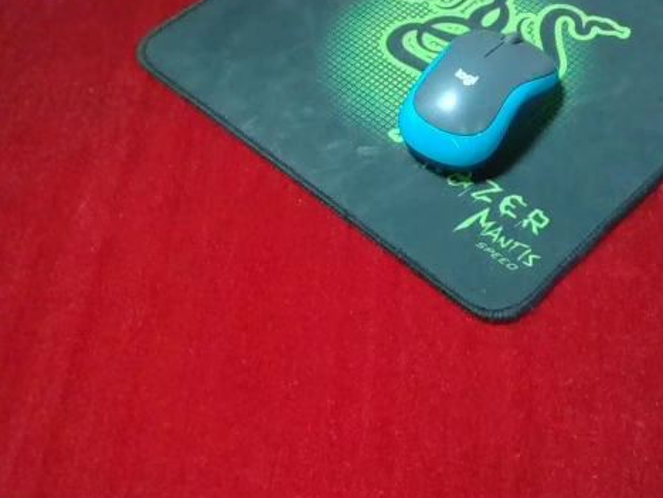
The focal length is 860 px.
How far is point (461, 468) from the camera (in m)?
0.36
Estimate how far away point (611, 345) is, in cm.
38.9
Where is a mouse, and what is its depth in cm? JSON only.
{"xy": [461, 108], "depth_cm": 41.9}
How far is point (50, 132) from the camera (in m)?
0.47
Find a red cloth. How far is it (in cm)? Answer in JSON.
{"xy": [259, 456], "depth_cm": 36.9}
